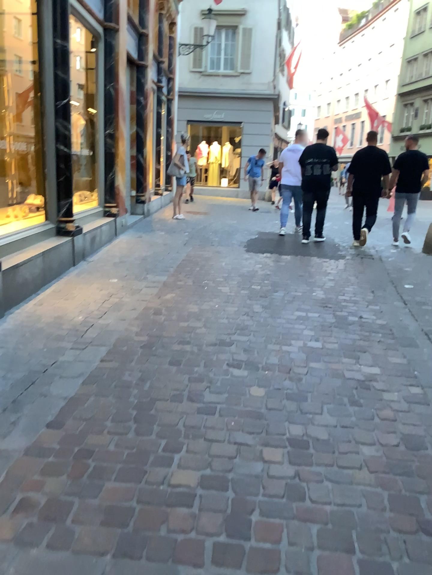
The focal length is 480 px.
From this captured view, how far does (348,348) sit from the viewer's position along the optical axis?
3.33 meters

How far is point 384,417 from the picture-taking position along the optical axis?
2.43m

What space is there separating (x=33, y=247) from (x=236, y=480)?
355 centimetres

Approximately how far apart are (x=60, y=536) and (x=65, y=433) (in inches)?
25.5

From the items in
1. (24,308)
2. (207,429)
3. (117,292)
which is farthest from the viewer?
(117,292)

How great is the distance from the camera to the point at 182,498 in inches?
69.8

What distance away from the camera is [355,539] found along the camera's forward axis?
1.62 m

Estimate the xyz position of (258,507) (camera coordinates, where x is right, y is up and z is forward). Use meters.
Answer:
(0.16, -0.83, 1.75)

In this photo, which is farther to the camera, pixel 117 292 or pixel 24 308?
pixel 117 292

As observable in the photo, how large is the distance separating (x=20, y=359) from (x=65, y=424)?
0.90m

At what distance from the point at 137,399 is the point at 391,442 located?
1.27 m

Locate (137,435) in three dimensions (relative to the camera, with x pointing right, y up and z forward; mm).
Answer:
(-355, -707, 2184)

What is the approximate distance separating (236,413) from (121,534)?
3.03 feet

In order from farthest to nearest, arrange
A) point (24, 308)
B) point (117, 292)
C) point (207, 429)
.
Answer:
point (117, 292) → point (24, 308) → point (207, 429)

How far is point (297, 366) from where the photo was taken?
9.84 ft

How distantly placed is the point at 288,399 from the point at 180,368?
0.71 m

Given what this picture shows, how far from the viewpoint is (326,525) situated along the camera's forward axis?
1.67 meters

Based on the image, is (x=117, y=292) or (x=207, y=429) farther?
(x=117, y=292)

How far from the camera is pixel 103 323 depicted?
3.68 m

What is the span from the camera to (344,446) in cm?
215

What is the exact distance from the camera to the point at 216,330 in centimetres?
359

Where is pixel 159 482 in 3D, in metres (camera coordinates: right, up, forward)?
(-0.22, -0.79, 1.86)
